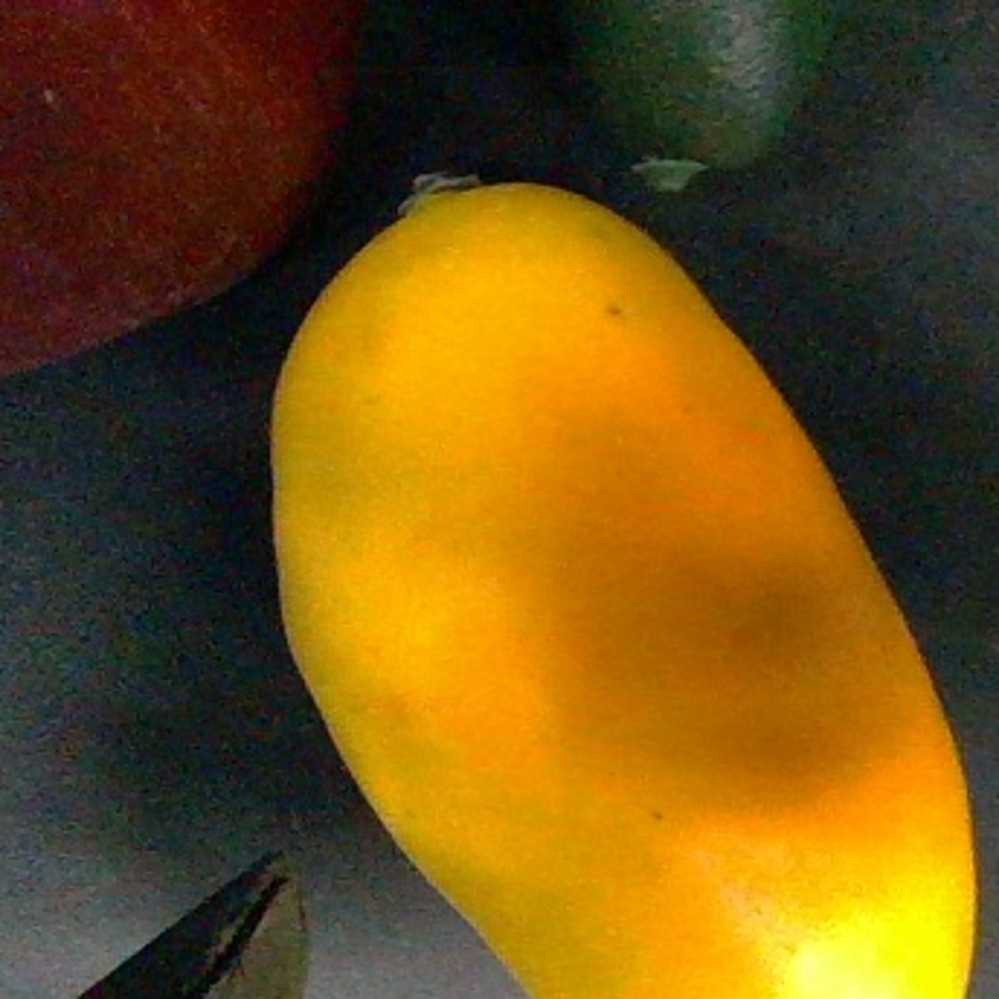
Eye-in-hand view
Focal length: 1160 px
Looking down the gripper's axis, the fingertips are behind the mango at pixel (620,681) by 1.0 centimeters.
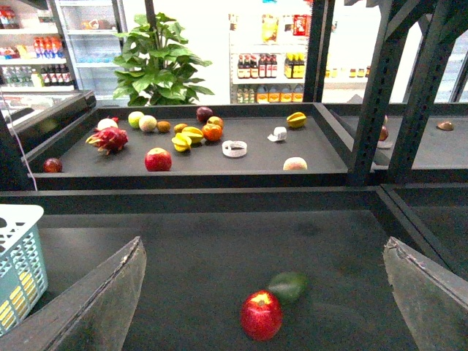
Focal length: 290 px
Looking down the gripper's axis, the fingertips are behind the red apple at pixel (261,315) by 23.7 centimeters.
